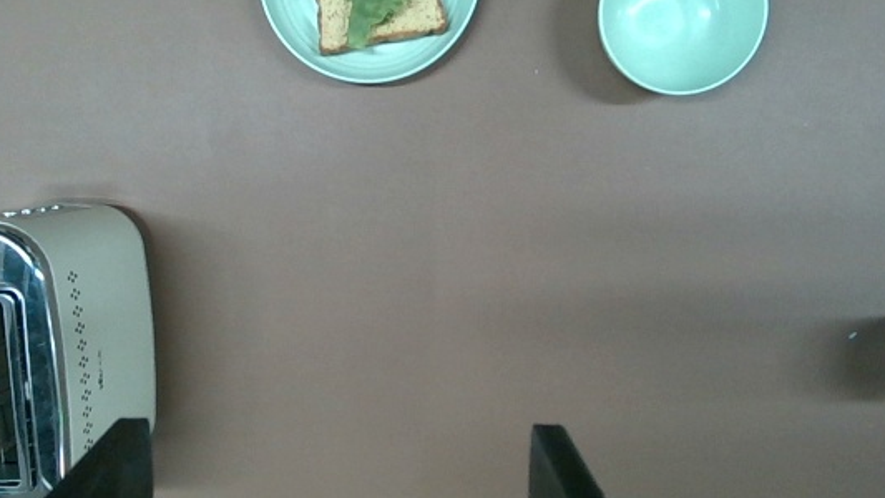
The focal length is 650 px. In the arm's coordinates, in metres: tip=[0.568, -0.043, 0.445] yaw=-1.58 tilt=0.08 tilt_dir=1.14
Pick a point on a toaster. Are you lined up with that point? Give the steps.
Toaster: pixel (35, 299)
Going straight down, the gripper lands at: (404, 254)
Error right in the picture ≈ -0.255 m
Error up in the picture ≈ -0.009 m
Picture right, in the arm's axes = (cos(yaw), sin(yaw)) = (cos(-1.58), sin(-1.58)) = (-0.009, -1.000)
Picture up, in the arm's axes = (-sin(yaw), cos(yaw)) = (1.000, -0.009)
Move = error right × picture right + error up × picture up = -0.255 × (-0.009, -1.000) + (-0.009) × (1.000, -0.009) = (-0.007, 0.255) m
Target = tip + move = (0.568, -0.043) + (-0.007, 0.255) = (0.561, 0.212) m
Length of the move = √((-0.007)² + 0.255²) = 0.255 m
Lined up (within 0.02 m)? 0.255 ≥ 0.02, so no
